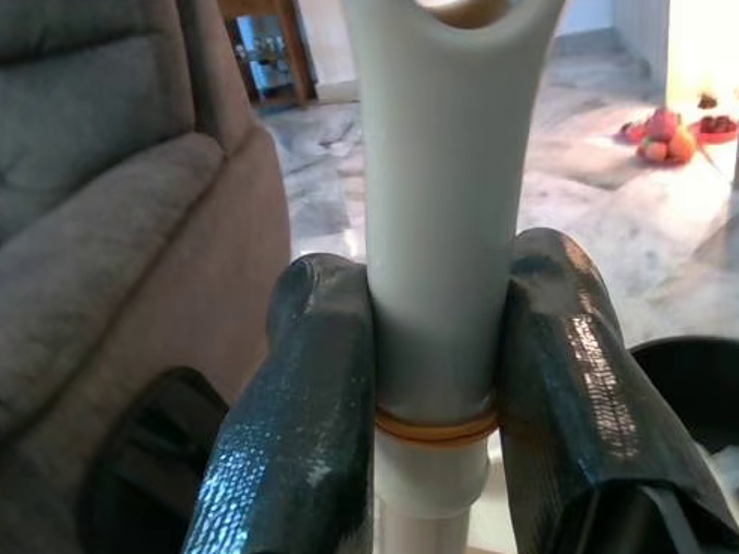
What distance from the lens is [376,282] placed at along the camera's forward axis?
0.272ft

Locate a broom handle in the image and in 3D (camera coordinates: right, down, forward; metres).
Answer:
(438,119), at (0.008, -0.017, 0.066)

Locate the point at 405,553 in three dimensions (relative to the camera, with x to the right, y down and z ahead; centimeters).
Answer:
(0.7, 5.1, 11.5)

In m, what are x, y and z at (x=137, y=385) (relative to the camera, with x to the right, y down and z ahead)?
(-0.318, 0.147, 0.854)

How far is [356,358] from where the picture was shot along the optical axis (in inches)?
2.74

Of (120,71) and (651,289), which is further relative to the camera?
(651,289)

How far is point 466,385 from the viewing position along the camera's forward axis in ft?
0.287

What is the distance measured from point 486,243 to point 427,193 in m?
0.012

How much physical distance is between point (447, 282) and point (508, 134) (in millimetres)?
20

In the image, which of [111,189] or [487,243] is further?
[111,189]

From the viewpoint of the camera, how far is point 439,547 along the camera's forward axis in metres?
0.118

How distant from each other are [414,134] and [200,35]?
114.7 cm

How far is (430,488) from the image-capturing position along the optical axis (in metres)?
0.099

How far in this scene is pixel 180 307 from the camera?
92.9 centimetres

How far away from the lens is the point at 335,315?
7.6cm

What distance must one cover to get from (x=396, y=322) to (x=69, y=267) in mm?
847

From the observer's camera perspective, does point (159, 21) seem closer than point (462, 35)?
No

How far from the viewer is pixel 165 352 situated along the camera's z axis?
900 millimetres
